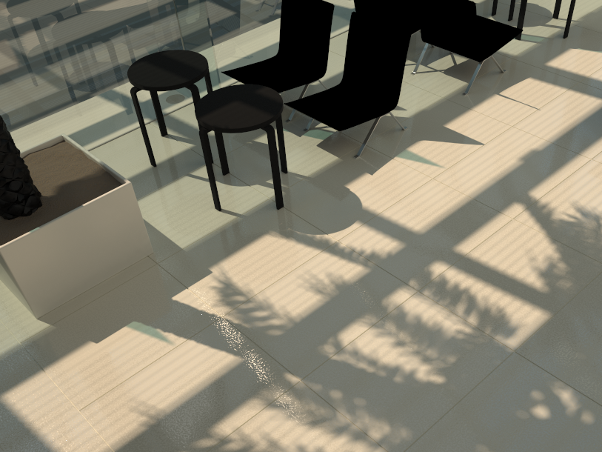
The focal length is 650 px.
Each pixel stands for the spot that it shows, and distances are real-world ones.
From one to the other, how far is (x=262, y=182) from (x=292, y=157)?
1.47 ft

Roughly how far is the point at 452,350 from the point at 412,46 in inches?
178

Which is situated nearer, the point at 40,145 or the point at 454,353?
the point at 454,353

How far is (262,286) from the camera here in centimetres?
473

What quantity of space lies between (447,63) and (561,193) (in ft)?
8.15

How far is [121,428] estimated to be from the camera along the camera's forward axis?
382 cm

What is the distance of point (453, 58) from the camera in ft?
24.2

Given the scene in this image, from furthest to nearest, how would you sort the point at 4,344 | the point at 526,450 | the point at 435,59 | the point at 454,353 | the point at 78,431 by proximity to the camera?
the point at 435,59, the point at 4,344, the point at 454,353, the point at 78,431, the point at 526,450

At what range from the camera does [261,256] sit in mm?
4997

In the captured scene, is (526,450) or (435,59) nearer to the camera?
(526,450)

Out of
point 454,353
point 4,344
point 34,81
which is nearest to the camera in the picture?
point 454,353

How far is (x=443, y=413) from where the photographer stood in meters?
3.72

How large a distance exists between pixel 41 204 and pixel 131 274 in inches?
30.7

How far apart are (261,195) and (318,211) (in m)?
0.55

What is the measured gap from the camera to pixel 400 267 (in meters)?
4.79

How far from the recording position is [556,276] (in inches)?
180

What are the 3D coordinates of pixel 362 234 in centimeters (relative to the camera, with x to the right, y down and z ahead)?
(48, 7, 512)

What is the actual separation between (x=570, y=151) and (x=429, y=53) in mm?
2280

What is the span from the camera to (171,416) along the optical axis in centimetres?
386

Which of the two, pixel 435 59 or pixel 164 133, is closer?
pixel 164 133

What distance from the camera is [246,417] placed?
150 inches

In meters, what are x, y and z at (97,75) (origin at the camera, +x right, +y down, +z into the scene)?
(-1.81, -1.30, 6.18)

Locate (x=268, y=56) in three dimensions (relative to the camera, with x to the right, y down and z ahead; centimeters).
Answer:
(-34, -179, 744)
